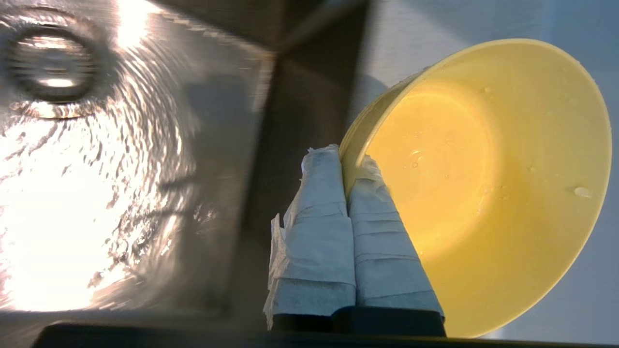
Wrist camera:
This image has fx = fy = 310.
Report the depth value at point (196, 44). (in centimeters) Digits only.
41.5
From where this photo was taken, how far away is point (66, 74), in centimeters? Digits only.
35.7
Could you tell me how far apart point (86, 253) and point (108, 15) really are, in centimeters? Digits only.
28.8
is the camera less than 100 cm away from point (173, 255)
yes
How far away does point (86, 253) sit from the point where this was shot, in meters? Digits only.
0.373
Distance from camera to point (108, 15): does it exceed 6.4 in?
yes
